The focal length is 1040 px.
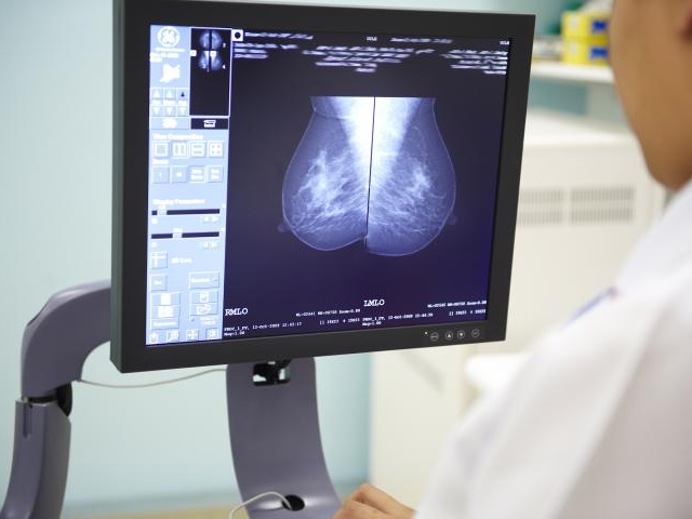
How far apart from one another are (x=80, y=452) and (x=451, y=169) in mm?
1688

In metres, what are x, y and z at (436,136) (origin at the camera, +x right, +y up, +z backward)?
(0.09, 0.12, -1.00)

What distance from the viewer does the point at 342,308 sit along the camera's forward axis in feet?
3.31

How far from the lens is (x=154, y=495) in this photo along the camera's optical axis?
2.51m

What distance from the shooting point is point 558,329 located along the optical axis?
57 centimetres

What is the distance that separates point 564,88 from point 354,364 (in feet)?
2.93

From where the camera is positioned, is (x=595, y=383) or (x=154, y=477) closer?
(x=595, y=383)

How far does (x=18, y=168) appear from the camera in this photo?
232cm

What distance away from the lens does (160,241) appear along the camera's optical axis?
92cm

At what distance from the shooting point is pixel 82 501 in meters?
2.47

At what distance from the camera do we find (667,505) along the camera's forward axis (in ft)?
1.65

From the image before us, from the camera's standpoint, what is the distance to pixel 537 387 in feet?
1.72

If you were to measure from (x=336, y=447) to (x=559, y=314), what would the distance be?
0.80 m

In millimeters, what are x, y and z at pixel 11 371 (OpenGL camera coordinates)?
(-760, -254, -2382)

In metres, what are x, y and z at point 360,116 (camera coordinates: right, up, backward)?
(0.01, 0.13, -0.97)

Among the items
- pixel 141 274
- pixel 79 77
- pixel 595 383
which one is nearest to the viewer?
pixel 595 383

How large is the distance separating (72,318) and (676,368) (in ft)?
2.16

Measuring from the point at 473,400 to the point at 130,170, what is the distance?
133 cm

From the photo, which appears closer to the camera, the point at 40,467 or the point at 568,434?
the point at 568,434

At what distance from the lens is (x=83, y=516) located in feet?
7.74

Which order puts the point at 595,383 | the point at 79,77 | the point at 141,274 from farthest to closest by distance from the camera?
the point at 79,77, the point at 141,274, the point at 595,383

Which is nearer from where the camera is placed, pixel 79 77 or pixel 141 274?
pixel 141 274

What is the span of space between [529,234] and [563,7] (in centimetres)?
79
